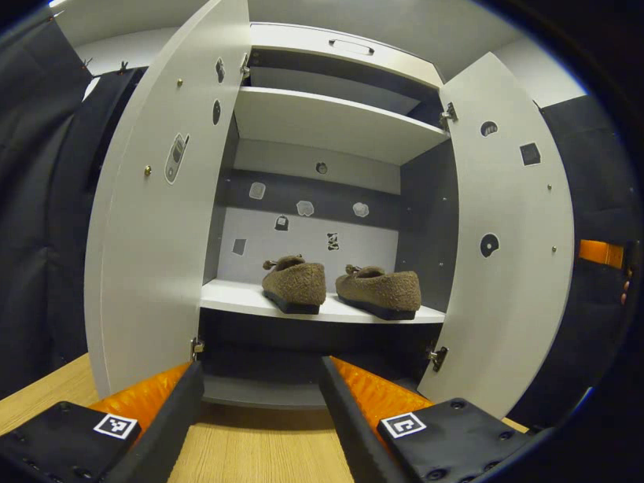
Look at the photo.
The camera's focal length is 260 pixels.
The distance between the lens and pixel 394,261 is 75.6 centimetres.
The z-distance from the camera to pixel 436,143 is 56.1 centimetres.
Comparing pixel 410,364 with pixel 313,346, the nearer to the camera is pixel 410,364.
